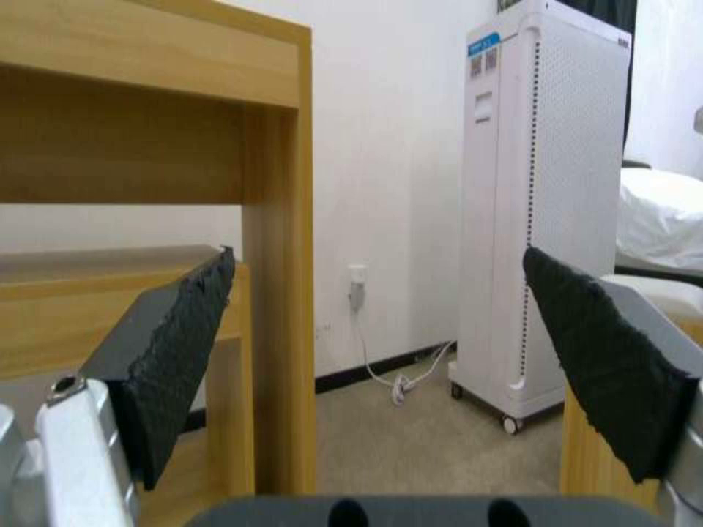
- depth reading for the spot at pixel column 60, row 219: 104.7 centimetres.
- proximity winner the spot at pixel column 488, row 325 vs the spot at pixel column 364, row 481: The spot at pixel column 364, row 481.
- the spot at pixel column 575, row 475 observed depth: 94.6 centimetres.
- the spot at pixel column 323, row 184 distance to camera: 147.8 centimetres.
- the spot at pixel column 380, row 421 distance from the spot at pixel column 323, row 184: 73.6 centimetres.
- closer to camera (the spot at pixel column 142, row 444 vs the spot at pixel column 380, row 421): The spot at pixel column 142, row 444.
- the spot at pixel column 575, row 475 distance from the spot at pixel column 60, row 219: 155.3 centimetres.
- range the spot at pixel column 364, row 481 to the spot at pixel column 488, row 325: 61.2 centimetres.
